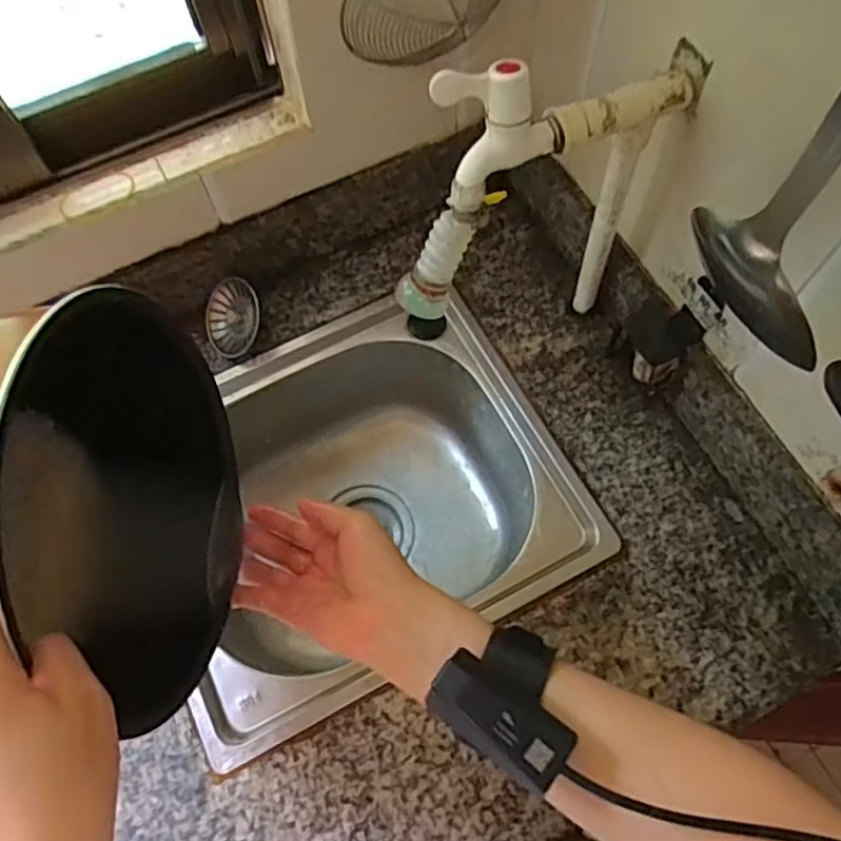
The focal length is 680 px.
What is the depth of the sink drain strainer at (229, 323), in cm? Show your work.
Endpoints: (233, 276), (233, 361)
Real size ~ 8.3 cm
Size in pixels = 361 - 276 = 85 px
Distance from the camera = focal length * real size / size in pixels = 680 * 8.3 / 85 = 66.4 cm
